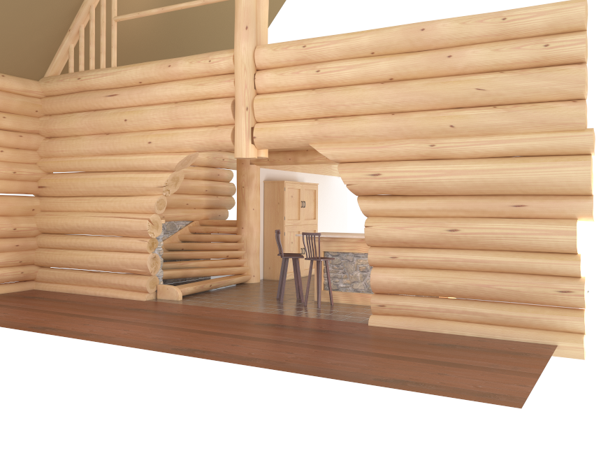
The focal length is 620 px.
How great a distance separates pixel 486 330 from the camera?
8.59m

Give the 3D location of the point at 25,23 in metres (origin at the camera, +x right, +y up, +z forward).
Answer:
(-5.31, 3.90, 11.74)

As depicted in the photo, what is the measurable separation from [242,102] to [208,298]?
386 cm

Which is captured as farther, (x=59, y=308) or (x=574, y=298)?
(x=59, y=308)

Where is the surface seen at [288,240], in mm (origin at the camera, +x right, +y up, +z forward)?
(-285, -376, 15188)

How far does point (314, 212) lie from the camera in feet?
53.8

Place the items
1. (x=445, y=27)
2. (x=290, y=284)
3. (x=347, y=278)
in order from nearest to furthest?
1. (x=445, y=27)
2. (x=347, y=278)
3. (x=290, y=284)

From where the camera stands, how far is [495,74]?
338 inches

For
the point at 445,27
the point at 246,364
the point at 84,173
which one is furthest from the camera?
the point at 84,173

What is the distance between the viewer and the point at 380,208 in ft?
30.9

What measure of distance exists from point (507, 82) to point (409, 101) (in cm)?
138

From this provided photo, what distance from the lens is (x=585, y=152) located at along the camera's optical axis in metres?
8.11

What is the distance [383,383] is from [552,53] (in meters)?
4.98

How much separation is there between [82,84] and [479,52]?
7783mm

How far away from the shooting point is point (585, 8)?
800 cm

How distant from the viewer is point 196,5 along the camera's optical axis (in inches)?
438

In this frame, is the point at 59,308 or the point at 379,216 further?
the point at 59,308

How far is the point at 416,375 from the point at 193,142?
20.2 ft

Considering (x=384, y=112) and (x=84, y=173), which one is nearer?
(x=384, y=112)

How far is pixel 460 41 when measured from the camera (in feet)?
29.0

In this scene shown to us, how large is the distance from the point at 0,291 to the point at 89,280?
5.89 ft

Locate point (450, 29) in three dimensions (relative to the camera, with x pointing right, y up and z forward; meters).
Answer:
(2.13, 2.79, 8.81)

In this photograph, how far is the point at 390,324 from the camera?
30.2 ft
